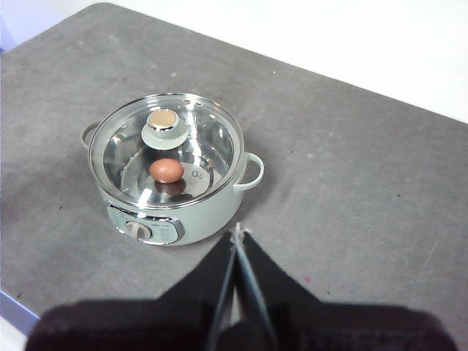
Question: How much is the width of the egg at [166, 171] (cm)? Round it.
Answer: 6 cm

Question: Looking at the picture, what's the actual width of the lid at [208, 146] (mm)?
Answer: 234 mm

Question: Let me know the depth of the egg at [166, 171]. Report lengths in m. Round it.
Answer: 0.56 m

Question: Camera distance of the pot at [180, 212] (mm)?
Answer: 460 mm

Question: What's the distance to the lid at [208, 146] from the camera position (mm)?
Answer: 601 mm

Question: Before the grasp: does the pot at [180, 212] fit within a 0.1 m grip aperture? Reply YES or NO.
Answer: NO

